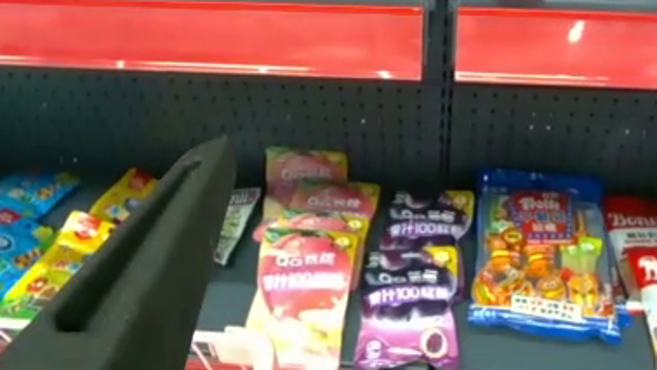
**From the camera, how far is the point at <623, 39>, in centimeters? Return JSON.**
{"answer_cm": 27.5}

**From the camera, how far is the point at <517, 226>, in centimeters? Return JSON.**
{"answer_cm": 65.2}

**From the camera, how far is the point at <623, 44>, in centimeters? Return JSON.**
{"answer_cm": 27.6}

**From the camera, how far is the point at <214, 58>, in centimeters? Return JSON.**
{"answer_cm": 33.0}

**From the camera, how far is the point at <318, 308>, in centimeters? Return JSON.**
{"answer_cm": 62.3}

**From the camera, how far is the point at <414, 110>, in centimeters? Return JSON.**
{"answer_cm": 70.4}

